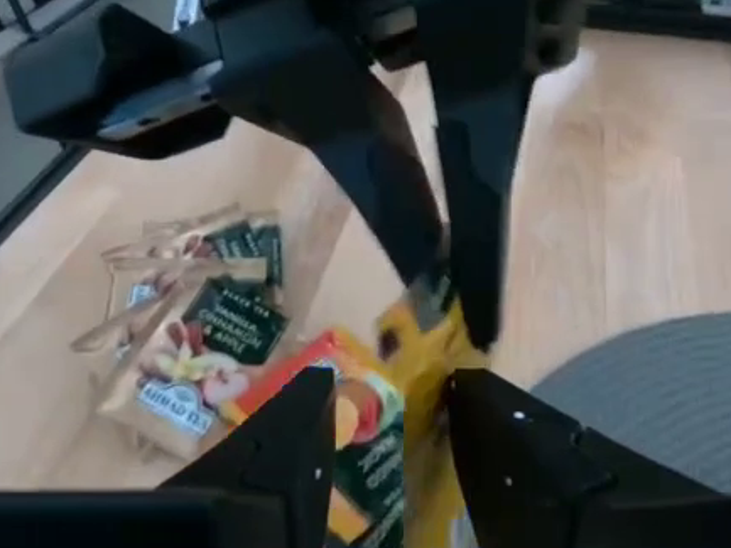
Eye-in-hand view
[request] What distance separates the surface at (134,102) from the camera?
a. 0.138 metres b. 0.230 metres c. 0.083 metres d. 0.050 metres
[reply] a.
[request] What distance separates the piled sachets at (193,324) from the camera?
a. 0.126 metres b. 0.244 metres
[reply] b.
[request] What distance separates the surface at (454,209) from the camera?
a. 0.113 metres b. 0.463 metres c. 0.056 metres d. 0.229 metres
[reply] a.
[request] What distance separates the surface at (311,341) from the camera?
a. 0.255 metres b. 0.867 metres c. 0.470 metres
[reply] a.
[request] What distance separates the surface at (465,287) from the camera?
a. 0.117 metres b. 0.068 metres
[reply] a.
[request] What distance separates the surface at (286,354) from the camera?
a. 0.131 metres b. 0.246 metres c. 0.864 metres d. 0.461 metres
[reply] b.
